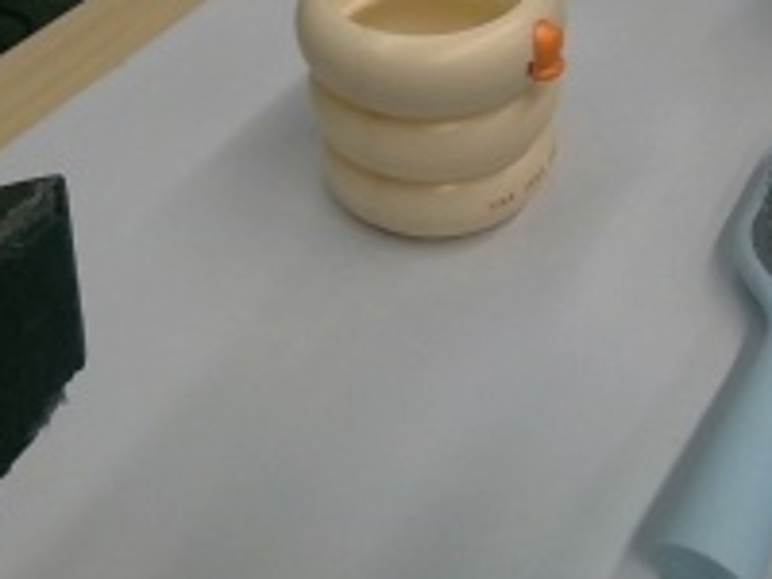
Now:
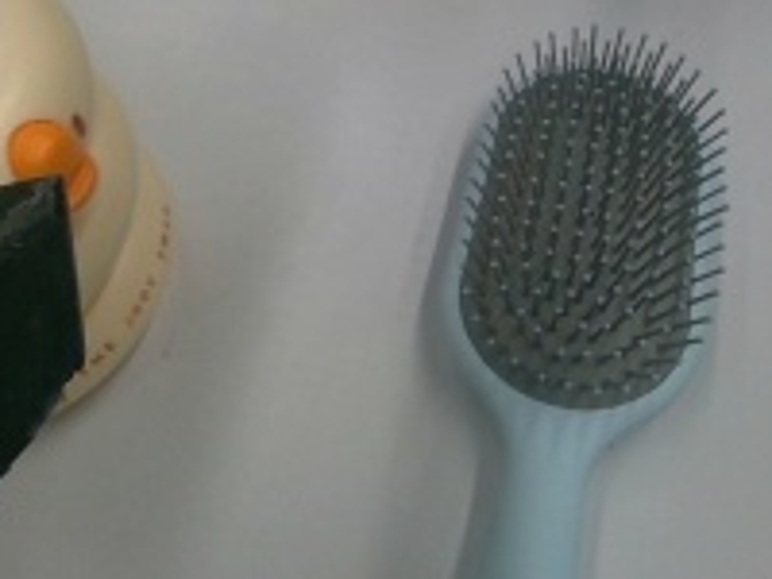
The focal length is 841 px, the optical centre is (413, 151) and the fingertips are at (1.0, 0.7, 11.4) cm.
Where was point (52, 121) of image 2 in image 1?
[553, 28]
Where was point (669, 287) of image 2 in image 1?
out of view
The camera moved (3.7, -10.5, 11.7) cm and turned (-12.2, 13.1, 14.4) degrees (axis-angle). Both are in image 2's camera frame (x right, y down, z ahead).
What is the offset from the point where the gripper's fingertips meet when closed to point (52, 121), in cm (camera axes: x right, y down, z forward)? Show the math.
In image 1: (553, 28)
Lens distortion: small
Without the rotation = (553, 28) rotated by (12.2, -13.1, -14.4) degrees = (303, -170)
Parallax in y = -170 - 121 = -291 px
Pixels from centre = -170 - 151 = -321 px
Depth = (focal length · move down - pixels from centre · move ahead) / parallax = (841 · (-10.5) - (-321) · 11.7) / (-291) = (-8830.5 - (-3755.7)) / (-291) = -5074.8 / (-291) = 17.4 cm
Right of the camera = (x - centre x) · depth / focal length = (52 - 413) · 17.4 / 841 = -7.5 cm
Down from the camera = (y - centre y) · depth / focal length = (121 - 151) · 17.4 / 841 = -0.6 cm
From the fingertips = (right, down, depth) - fingertips = (-7.5, -0.6, 17.4) - (1.0, 0.7, 11.4) = (-8.5, -1.3, 6.0) cm
If I closed now, would that point be between the fingertips? no
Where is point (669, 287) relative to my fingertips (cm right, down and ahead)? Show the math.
In image 1: out of view, so can't triangulate
Depth by eye ≈ 21.7 cm
Right of the camera = (x - centre x) · depth / focal length = (669 - 413) · 21.7 / 841 = 6.6 cm
Down from the camera = (y - centre y) · depth / focal length = (287 - 151) · 21.7 / 841 = 3.5 cm
From the fingertips = (right, down, depth) - fingertips = (6.6, 3.5, 21.7) - (1.0, 0.7, 11.4) = (5.6, 2.8, 10.3) cm
If I closed now, would that point be between the fingertips? no
